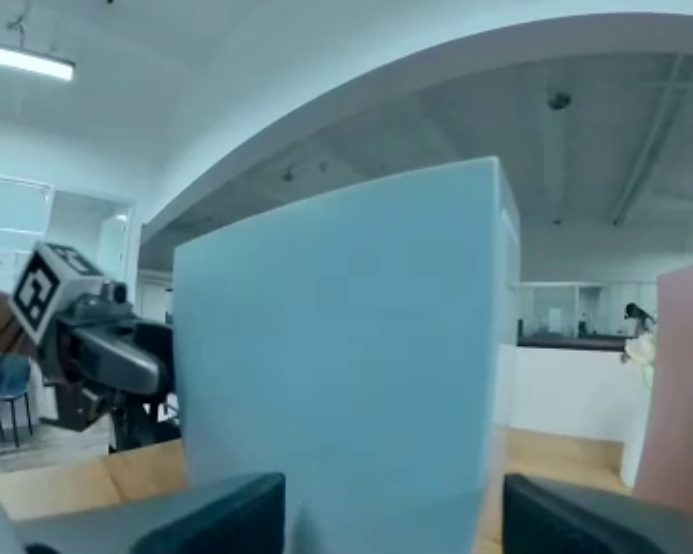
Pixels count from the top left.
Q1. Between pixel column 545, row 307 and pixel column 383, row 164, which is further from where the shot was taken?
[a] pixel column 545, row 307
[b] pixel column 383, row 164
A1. [a]

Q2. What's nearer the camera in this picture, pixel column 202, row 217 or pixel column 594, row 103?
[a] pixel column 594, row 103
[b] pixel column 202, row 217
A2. [a]

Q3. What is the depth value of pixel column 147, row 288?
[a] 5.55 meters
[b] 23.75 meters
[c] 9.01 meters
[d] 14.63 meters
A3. [a]

